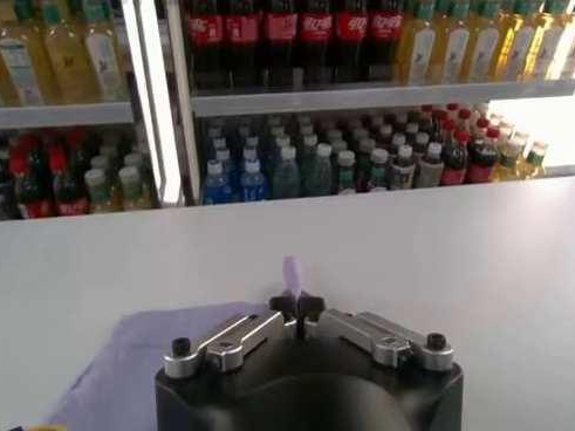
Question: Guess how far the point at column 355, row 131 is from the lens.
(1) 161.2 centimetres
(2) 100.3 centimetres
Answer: 2

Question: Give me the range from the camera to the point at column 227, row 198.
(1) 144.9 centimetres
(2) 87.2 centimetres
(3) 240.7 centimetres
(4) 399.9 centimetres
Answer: 2

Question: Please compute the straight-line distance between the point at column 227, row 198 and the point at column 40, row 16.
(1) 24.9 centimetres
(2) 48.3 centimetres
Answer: 2

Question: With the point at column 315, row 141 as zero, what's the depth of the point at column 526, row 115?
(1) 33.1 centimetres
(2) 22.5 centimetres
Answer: 1

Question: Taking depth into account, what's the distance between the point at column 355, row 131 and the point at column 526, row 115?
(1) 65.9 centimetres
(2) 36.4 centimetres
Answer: 1

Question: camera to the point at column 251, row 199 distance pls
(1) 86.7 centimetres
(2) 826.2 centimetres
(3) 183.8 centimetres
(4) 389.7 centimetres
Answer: 1

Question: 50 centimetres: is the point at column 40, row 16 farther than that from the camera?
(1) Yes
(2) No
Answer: 1

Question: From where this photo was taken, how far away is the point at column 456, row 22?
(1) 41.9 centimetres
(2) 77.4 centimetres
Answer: 2

